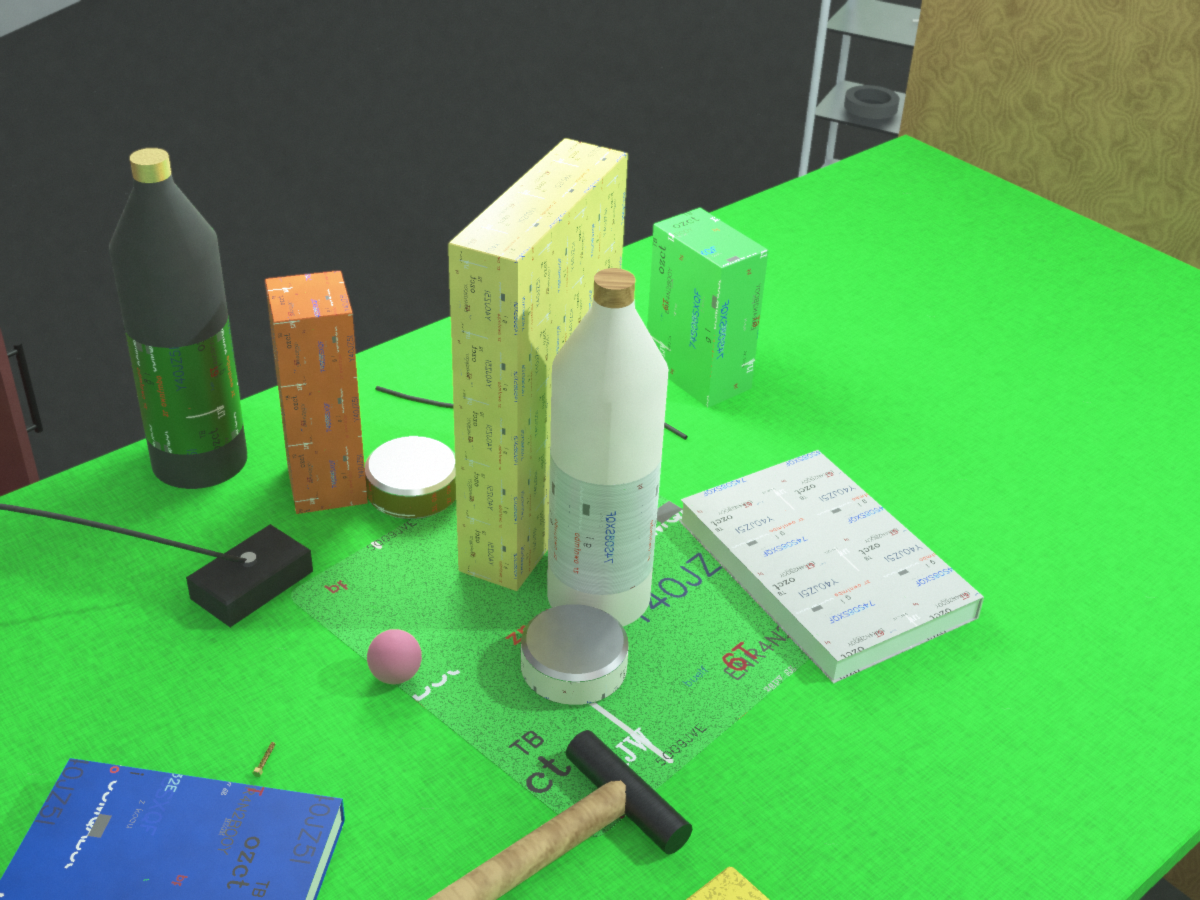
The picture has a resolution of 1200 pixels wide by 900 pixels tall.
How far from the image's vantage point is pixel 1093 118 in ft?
5.719

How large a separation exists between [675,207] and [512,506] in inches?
104.23

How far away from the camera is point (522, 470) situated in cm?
115.9

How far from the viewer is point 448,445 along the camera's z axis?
4.554ft

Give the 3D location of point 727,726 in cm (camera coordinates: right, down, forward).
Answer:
(9.9, 21.4, 111.9)

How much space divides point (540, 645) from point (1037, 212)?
1.008 metres

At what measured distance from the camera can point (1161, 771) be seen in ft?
3.610

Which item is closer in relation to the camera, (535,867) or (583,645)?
(535,867)

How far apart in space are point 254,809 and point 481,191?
2.892m

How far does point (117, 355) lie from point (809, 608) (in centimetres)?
228.5

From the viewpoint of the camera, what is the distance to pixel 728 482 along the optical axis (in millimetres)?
1317

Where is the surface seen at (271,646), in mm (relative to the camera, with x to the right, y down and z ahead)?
(-266, 159, 1169)

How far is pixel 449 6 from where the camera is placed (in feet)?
15.628

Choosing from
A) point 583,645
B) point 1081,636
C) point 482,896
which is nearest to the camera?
point 482,896

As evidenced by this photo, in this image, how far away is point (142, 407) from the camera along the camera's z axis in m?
1.286

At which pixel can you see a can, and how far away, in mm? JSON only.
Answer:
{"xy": [411, 477], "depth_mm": 1291}

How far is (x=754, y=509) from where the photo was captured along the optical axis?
50.70 inches

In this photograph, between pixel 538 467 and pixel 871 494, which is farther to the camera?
pixel 871 494
